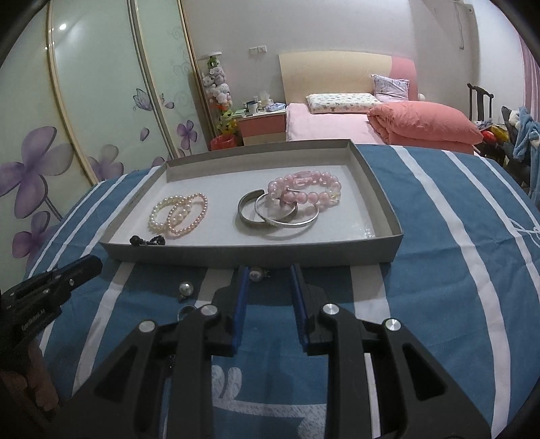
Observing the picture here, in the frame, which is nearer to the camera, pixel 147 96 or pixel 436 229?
pixel 436 229

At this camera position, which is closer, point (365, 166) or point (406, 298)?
point (406, 298)

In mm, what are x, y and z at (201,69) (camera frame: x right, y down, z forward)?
(-695, -1545, 1630)

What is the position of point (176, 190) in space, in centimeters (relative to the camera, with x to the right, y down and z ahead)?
(-15.1, -4.8, 31.3)

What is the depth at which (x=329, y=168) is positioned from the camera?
0.289 meters

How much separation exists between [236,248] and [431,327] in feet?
0.552

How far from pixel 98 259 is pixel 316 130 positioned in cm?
134.5

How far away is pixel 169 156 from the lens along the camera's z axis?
4.794ft

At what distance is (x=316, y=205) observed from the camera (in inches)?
8.85

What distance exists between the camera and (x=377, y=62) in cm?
139.9

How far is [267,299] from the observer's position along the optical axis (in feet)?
0.516

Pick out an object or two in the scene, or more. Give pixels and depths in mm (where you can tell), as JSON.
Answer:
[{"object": "silver ring", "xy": [187, 311]}, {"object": "pink bead bracelet", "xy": [303, 187]}, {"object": "black bead bracelet", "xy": [148, 240]}, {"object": "shallow grey box", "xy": [250, 254], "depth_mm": 162}]

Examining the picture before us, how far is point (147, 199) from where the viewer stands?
295 mm

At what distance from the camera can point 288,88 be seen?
175.3 cm

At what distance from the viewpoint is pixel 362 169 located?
0.239m

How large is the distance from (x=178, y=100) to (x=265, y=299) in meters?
1.891

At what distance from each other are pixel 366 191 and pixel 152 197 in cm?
32.0

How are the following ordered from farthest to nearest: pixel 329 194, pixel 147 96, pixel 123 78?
pixel 147 96, pixel 123 78, pixel 329 194
